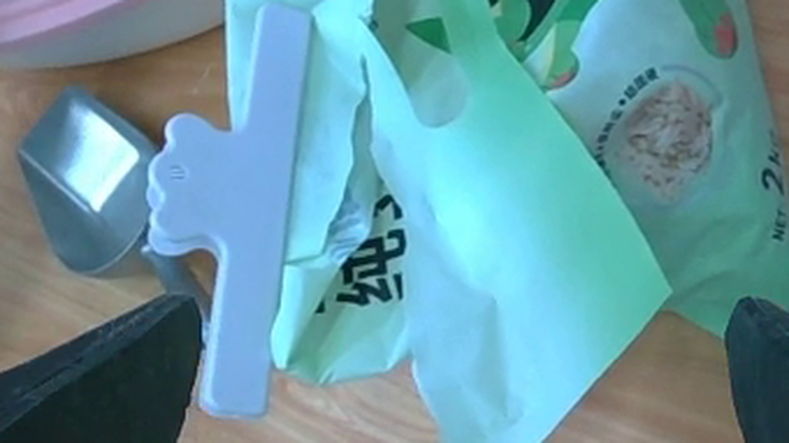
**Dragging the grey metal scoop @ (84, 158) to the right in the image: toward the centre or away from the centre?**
Toward the centre.

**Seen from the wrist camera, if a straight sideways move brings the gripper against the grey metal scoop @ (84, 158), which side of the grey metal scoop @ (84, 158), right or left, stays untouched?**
Left.

